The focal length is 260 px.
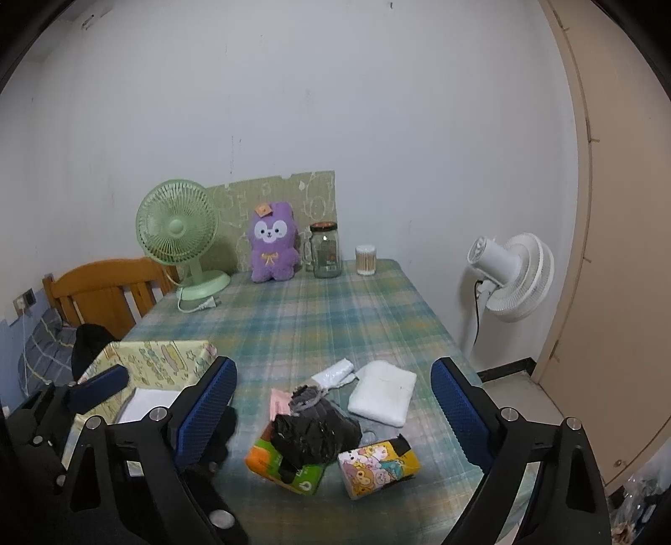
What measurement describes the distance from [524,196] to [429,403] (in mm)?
885

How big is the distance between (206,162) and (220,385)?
767 mm

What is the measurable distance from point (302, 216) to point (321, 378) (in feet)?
1.724

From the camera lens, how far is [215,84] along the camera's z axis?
1.746ft

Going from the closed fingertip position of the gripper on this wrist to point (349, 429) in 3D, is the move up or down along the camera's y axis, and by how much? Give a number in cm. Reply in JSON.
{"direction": "down", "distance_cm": 10.9}

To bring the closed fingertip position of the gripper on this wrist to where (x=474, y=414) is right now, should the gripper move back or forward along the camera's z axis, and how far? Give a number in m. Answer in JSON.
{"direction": "back", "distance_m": 0.059}

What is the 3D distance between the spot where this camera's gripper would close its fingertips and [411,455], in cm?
17.2

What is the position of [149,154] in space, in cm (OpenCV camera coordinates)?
(-59.9, -43.9, 59.7)

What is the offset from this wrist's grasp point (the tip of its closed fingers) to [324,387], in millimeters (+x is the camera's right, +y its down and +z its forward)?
(-13, 96, 200)

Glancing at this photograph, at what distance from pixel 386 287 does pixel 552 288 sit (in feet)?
3.117

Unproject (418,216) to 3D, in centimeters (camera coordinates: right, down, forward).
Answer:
(26.5, -22.6, 75.4)

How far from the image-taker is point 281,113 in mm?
602

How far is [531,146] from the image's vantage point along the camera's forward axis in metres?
0.644

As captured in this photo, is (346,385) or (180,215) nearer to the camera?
(346,385)

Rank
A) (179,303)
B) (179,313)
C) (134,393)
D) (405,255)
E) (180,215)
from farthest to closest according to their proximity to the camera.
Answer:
1. (405,255)
2. (179,303)
3. (179,313)
4. (180,215)
5. (134,393)

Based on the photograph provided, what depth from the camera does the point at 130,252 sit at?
0.721 metres

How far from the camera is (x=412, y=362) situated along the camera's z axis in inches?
14.77

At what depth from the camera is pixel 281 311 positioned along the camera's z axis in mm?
551

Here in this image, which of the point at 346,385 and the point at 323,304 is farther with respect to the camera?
the point at 323,304

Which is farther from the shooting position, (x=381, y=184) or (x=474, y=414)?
(x=381, y=184)

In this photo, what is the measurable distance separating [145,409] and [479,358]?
1242 millimetres

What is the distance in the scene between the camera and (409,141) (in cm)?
65.6

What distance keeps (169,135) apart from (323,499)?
0.941 m

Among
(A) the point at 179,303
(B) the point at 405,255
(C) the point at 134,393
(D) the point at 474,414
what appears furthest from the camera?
(B) the point at 405,255

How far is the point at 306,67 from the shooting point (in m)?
0.540

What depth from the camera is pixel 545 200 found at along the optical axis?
73.2 cm

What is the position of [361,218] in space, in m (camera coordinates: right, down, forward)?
(0.084, -0.211, 0.751)
